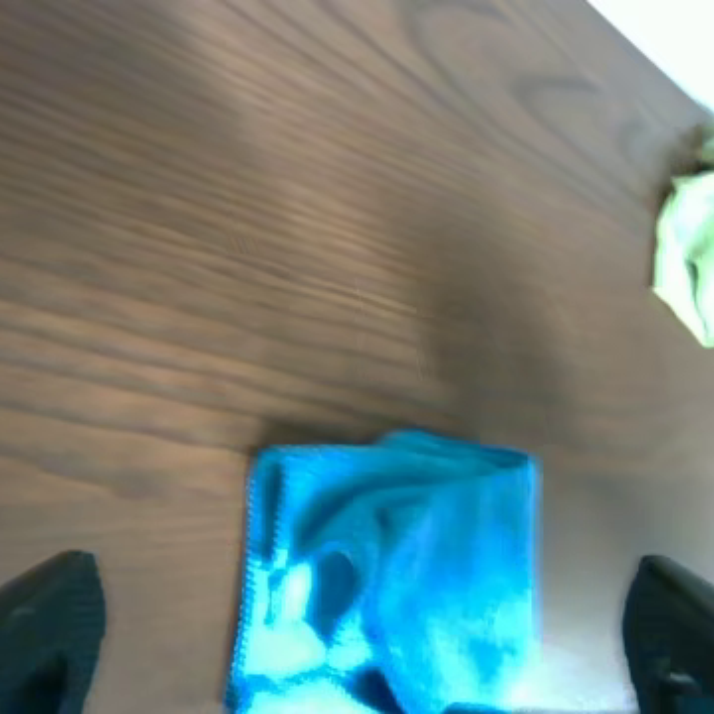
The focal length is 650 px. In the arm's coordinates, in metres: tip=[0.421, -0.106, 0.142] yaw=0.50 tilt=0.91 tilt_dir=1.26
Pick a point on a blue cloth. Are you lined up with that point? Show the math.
Blue cloth: at (389, 597)
Spot straight below the gripper: (29, 501)
Offset right in the picture ≈ 0.118 m
Offset up in the picture ≈ -0.039 m
Picture right, in the arm's axes = (cos(yaw), sin(yaw)) = (cos(0.50), sin(0.50)) = (0.878, 0.479)
Picture up, in the arm's axes = (-sin(yaw), cos(yaw)) = (-0.479, 0.878)
Move = offset right · picture right + offset up · picture up = 0.118 · (0.878, 0.479) + (-0.039) · (-0.479, 0.878) = (0.122, 0.022) m
Goal = tip + move = (0.421, -0.106) + (0.122, 0.022) = (0.543, -0.084) m
Distance to move = √(0.122² + 0.022²) = 0.124 m
Lined up (within 0.02 m)? 0.124 ≥ 0.02, so no
